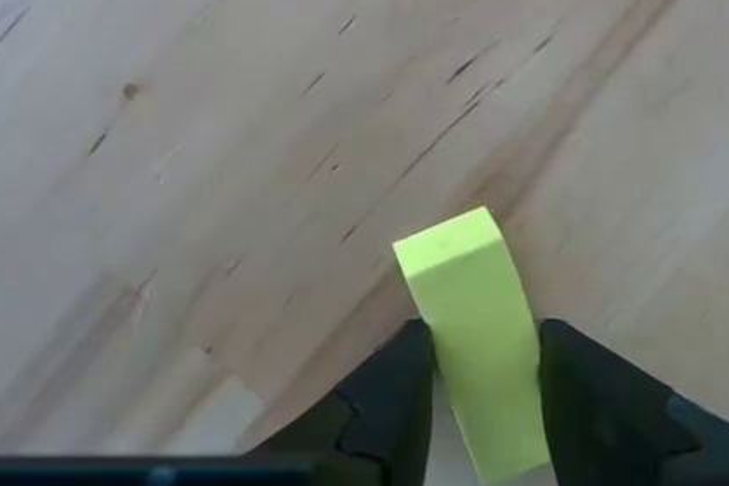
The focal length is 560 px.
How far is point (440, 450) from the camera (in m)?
0.103
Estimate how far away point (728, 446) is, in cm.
6.1
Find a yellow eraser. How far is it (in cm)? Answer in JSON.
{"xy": [453, 257], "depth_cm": 9.3}
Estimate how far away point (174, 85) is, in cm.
9.4
